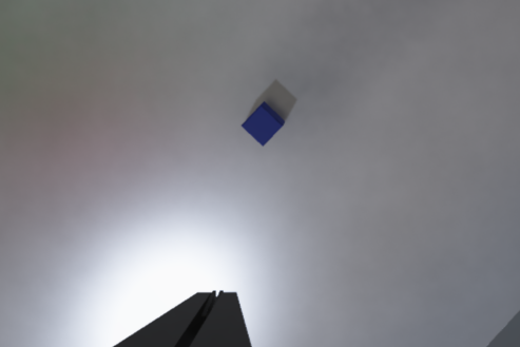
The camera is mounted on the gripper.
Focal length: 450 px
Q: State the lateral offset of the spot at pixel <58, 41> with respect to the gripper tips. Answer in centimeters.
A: Looks like 17 cm left.
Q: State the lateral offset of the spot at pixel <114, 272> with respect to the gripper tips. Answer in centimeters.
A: Looks like 15 cm left.
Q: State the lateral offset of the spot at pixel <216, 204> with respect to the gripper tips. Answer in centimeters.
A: Looks like 5 cm left.
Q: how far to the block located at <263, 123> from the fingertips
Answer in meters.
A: About 0.21 m straight-line.
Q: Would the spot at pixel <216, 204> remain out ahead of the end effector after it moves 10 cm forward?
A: yes
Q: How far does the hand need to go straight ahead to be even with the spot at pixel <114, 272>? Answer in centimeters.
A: Roughly 23 cm.
